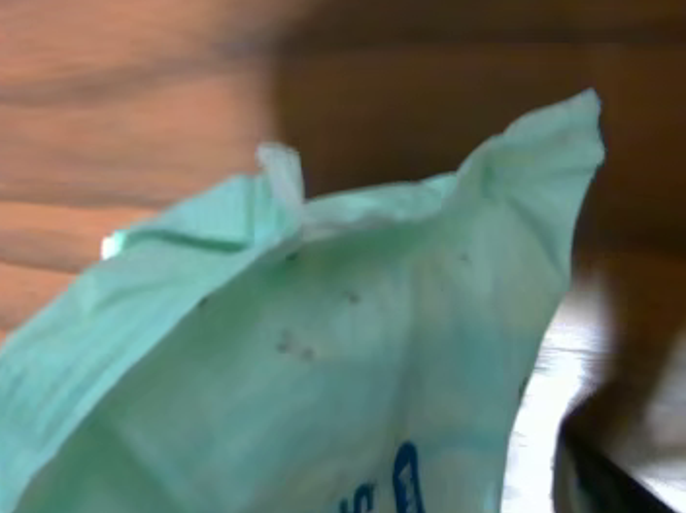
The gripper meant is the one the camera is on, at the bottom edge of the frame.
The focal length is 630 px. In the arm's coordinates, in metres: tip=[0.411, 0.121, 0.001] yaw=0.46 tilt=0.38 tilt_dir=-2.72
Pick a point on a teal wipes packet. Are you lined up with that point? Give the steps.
Teal wipes packet: at (216, 449)
Spot straight below the gripper: (402, 441)
Error right in the image ≈ -0.006 m
Error up in the image ≈ 0.029 m
Image right, in the arm's axes = (cos(yaw), sin(yaw)) = (cos(0.46), sin(0.46)) = (0.896, 0.444)
Image up, in the arm's axes = (-sin(yaw), cos(yaw)) = (-0.444, 0.896)
Move = error right * image right + error up * image up = -0.006 * (0.896, 0.444) + 0.029 * (-0.444, 0.896) = (-0.018, 0.023) m
Target = tip + move = (0.411, 0.121) + (-0.018, 0.023) = (0.393, 0.144) m
Length of the move = sqrt((-0.018)^2 + 0.023^2) = 0.029 m
Lined up (within 0.02 m)? 0.029 >= 0.02, so no
